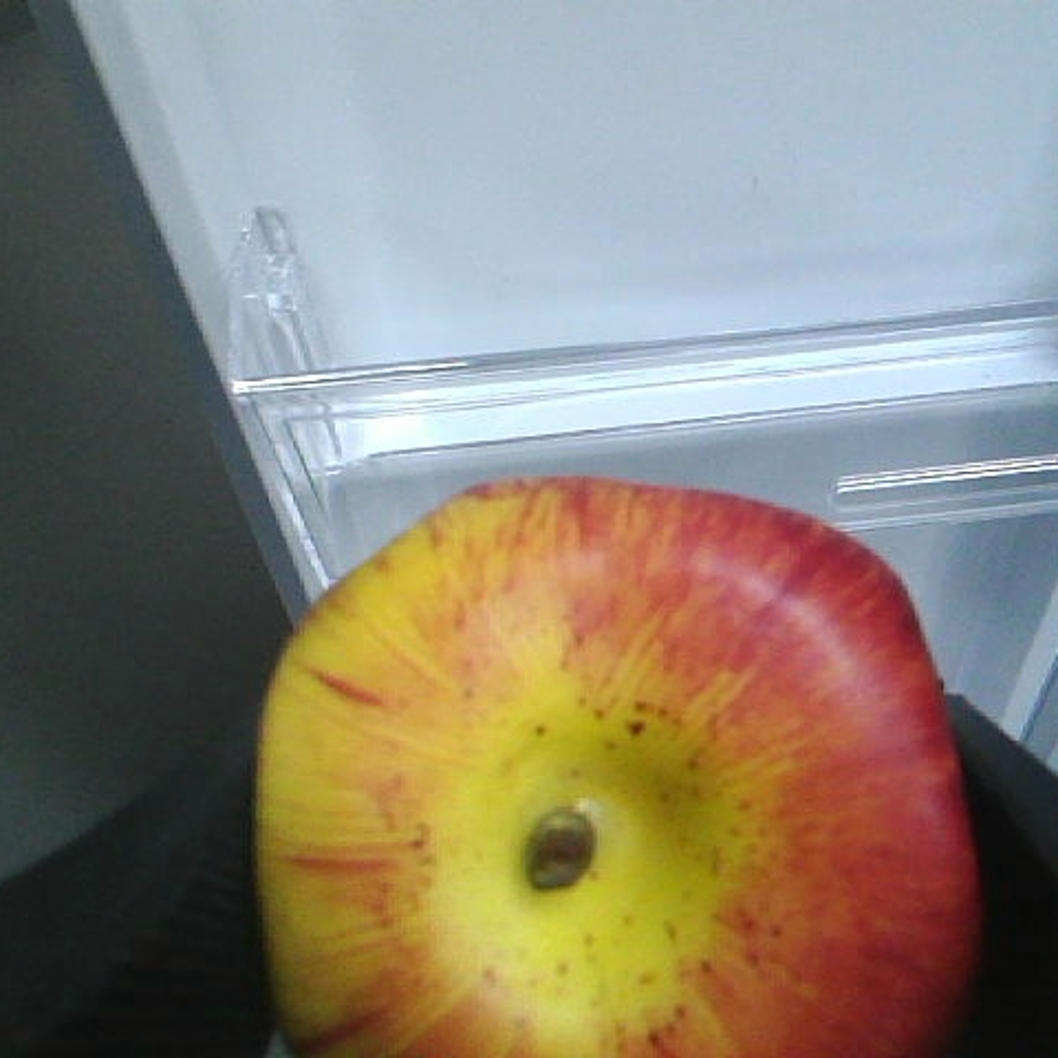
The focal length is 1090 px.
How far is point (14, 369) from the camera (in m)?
2.19
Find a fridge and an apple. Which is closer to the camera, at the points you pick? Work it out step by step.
Fridge: at (959, 281), depth ~ 38.6 cm
Apple: at (611, 781), depth ~ 9.1 cm
Depths: 9.1 < 38.6
Answer: apple
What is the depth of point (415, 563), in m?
0.10
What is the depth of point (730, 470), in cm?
36.0
